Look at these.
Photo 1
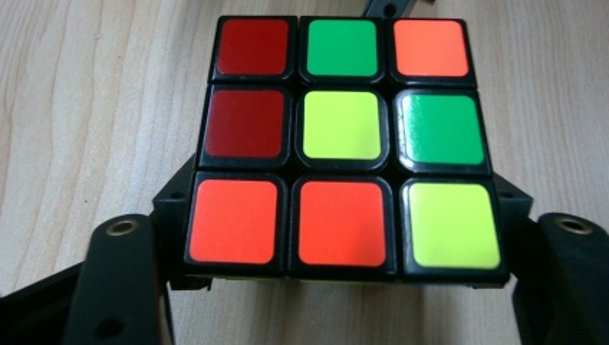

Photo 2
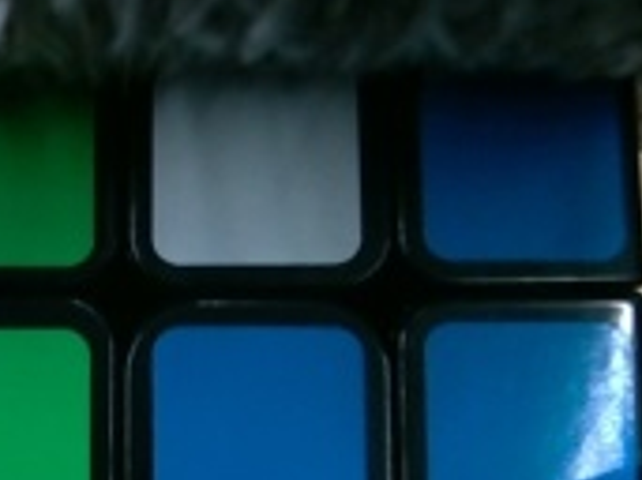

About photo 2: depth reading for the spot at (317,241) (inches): 3
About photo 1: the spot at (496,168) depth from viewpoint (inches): 5
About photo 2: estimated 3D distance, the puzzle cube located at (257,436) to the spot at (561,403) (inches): 1
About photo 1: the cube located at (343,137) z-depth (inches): 2
